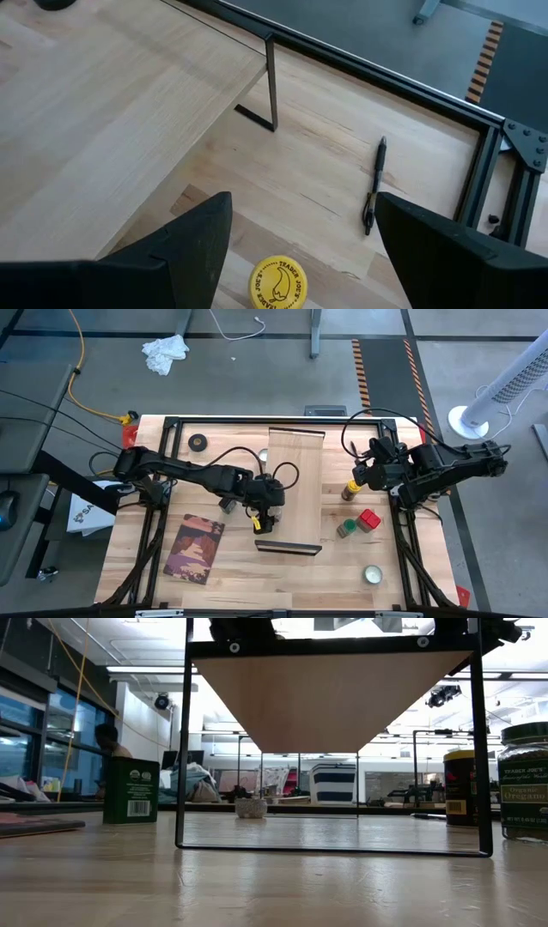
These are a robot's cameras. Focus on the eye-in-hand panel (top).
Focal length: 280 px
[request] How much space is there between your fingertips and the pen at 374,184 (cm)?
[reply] 28.6 centimetres
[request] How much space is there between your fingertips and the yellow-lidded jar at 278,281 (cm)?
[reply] 14.6 centimetres
